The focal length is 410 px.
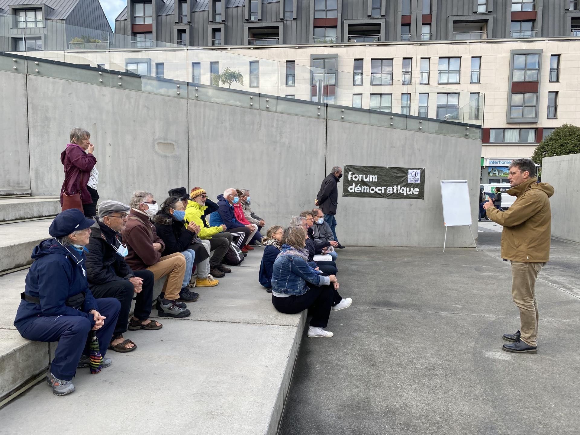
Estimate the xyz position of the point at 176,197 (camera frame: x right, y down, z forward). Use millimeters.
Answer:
(-1321, -230, 4773)

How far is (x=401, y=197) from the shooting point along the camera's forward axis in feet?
34.8

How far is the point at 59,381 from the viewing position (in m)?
2.73

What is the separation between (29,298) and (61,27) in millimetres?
9550

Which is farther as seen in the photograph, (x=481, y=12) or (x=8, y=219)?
(x=481, y=12)

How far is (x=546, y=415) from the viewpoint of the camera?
10.0 ft

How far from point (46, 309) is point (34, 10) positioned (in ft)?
152

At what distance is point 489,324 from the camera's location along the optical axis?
4973 mm

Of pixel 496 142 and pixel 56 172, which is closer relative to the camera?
pixel 56 172

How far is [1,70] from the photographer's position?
29.0 feet

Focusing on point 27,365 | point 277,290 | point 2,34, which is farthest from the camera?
point 2,34

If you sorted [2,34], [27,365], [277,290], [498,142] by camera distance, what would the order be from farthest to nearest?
1. [498,142]
2. [2,34]
3. [277,290]
4. [27,365]

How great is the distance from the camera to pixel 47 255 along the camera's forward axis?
2699 mm

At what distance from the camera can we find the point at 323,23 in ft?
123

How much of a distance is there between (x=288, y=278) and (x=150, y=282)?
1.38m

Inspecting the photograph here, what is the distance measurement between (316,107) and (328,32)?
30845 millimetres

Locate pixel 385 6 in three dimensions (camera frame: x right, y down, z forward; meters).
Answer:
(8.49, -18.71, 36.31)

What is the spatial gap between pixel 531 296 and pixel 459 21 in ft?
126

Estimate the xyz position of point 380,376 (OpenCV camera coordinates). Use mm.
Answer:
(812, 1425, 3668)

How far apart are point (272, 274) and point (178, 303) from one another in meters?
1.27

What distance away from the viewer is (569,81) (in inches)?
1284

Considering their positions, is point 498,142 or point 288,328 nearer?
point 288,328

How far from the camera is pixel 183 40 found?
38938 millimetres
